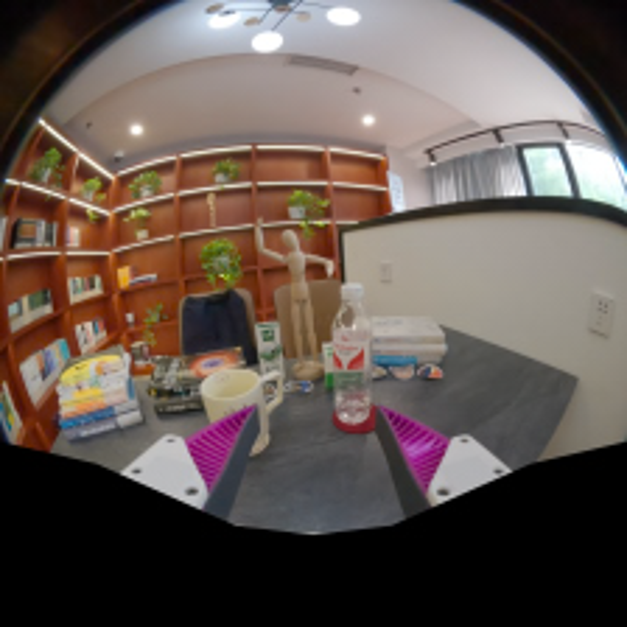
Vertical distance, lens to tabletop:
28 cm
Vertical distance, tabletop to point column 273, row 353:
7 cm
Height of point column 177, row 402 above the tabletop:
2 cm
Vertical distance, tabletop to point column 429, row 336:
7 cm
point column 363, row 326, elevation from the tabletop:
17 cm
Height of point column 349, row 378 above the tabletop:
9 cm
